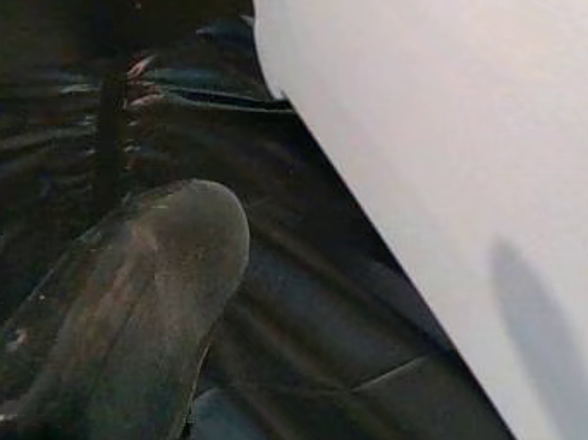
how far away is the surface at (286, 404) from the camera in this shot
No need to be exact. 0.26 metres
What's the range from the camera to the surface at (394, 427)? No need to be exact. 0.25 metres
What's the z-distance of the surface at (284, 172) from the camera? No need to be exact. 0.37 metres
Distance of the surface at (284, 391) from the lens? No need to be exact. 0.27 metres
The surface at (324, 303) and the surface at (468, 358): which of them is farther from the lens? the surface at (324, 303)
